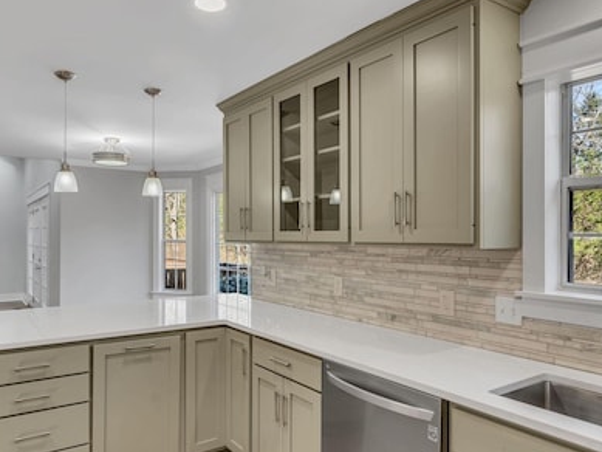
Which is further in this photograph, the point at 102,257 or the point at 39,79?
the point at 102,257

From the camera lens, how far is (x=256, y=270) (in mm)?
3689

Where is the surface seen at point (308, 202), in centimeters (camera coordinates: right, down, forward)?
(3, -13, 268)

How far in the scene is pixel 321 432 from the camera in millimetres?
2113

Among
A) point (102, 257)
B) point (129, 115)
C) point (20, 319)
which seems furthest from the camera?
point (102, 257)

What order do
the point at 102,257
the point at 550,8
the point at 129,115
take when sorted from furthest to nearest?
the point at 102,257 → the point at 129,115 → the point at 550,8

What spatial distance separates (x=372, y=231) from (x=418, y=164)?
0.39m

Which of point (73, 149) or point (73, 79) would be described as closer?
point (73, 79)

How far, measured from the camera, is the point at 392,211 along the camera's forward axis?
7.24 ft

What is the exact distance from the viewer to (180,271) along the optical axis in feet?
21.5

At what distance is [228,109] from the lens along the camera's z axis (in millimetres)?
3418

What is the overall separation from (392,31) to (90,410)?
7.57ft

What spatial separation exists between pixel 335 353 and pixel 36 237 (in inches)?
302

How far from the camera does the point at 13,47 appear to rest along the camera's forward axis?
2.38 m

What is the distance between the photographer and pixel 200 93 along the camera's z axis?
3258 millimetres

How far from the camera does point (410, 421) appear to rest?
67.7 inches

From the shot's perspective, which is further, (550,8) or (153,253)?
(153,253)

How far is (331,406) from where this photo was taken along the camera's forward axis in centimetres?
205

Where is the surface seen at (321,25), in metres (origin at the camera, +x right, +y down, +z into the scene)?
(0.08, -0.92, 2.26)

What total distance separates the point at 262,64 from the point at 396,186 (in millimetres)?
1110

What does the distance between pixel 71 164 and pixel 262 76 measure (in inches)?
167

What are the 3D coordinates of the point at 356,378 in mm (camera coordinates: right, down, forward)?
(216, 611, 1952)

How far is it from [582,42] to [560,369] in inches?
47.9
